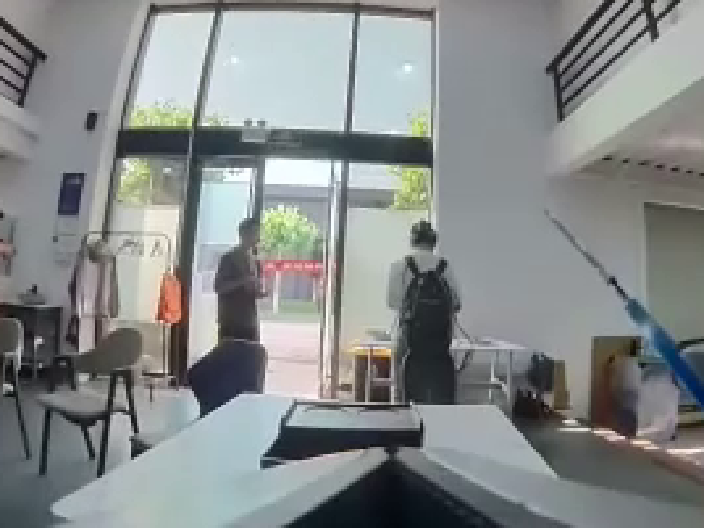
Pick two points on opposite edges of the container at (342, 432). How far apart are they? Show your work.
True size ≈ 24.7 cm
Edge pixels: (279, 432), (418, 417)
Apparent size = √((418 − 279)² + (432 − 417)²) = 140 px
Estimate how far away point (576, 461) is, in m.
2.725
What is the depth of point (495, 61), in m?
4.259
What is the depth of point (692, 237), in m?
4.358
